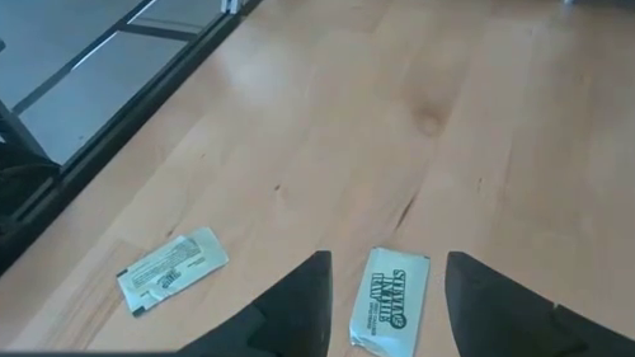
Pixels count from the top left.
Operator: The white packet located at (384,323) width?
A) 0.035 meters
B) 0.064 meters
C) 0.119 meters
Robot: A)
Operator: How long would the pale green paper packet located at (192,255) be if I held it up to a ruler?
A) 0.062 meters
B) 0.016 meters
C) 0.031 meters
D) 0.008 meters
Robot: A)
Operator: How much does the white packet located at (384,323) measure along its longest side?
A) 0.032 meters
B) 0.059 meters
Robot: B)
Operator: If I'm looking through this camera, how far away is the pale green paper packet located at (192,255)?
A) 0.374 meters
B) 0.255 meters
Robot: B)
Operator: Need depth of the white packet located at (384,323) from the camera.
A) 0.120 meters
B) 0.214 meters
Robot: B)
